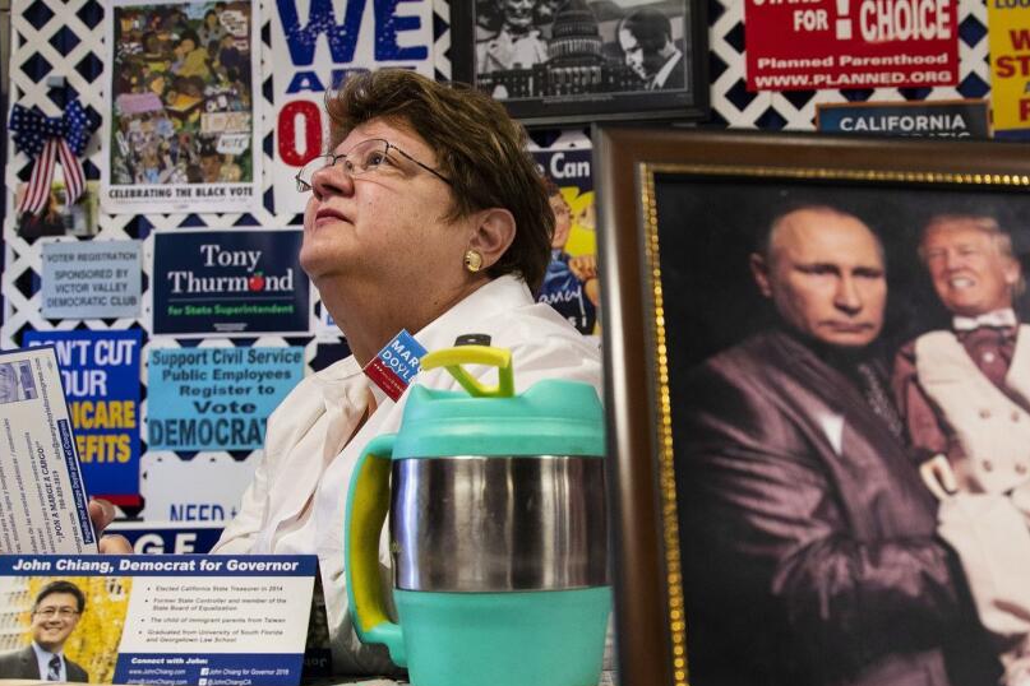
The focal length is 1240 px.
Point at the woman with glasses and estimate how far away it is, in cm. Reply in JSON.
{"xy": [386, 276], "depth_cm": 120.3}
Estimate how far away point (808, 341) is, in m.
0.521
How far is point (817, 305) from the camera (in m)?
0.526
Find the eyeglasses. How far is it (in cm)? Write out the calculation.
Position in the image: (359, 162)
Endpoints: (298, 171), (438, 171)
Span in the image = 438 − 298 = 140 px
Actual span ≈ 13.8 cm
Depth = focal length × actual span / span in the image = 1240 × 13.8 / 140 = 122.2 cm
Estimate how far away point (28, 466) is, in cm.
79.9
